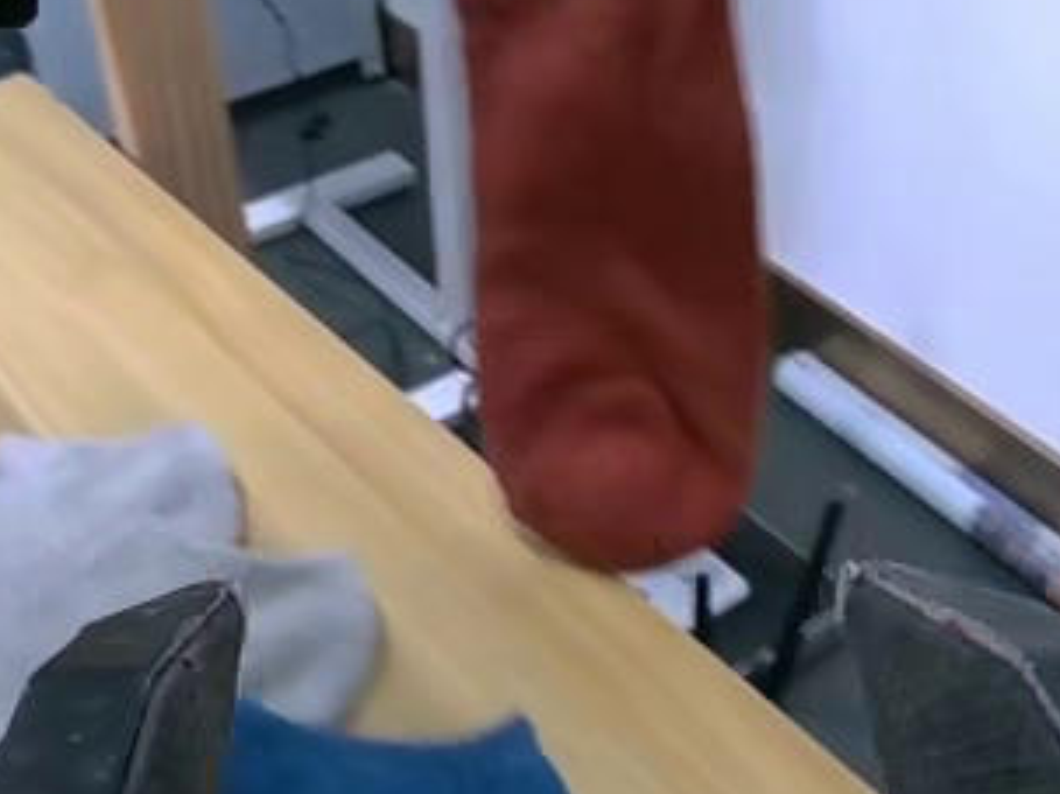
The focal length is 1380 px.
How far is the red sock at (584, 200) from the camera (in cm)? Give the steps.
Actual size ≈ 6.7 cm
Edge pixels: (477, 206), (753, 191)
Size in the image = √((753 − 477)² + (206 − 191)²) = 276 px
Depth = focal length × actual size / size in the image = 1380 × 6.7 / 276 = 33.5 cm
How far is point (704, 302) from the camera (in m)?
0.347
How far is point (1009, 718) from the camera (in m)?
0.076
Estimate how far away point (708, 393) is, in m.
0.356
